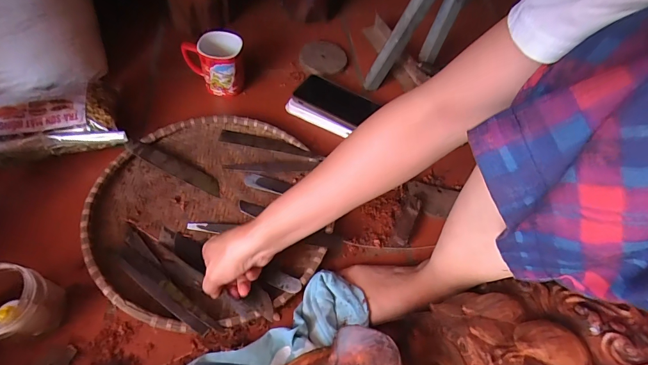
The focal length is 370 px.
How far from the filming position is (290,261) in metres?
0.516

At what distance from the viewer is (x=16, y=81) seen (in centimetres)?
60.8

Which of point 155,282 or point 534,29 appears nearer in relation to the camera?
point 534,29

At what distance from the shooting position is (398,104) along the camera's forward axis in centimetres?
34.6

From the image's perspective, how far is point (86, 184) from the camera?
590 mm

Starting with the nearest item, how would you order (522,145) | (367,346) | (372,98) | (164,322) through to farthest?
(522,145)
(367,346)
(164,322)
(372,98)

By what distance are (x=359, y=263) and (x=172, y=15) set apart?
26.12 inches

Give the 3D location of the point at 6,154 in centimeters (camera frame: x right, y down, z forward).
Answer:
(-46.1, -4.1, 53.9)

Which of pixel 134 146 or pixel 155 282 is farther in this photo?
pixel 134 146

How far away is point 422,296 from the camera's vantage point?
440mm

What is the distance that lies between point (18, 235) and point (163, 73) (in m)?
0.361

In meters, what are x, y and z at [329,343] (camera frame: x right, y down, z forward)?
(0.006, 0.186, 0.428)

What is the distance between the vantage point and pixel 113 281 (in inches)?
18.23

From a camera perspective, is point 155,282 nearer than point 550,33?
No

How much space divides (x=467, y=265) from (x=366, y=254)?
0.201 meters

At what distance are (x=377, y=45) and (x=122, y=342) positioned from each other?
0.731m

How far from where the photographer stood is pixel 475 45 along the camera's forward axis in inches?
11.65

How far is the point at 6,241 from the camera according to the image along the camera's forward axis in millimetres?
567

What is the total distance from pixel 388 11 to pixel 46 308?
791 mm

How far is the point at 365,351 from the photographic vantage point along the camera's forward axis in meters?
0.309

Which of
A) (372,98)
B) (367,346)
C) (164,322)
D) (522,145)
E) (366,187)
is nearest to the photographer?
(522,145)

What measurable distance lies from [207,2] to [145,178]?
1.471 feet

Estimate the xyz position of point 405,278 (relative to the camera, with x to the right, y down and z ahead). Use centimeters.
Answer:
(10.3, 12.1, 46.9)
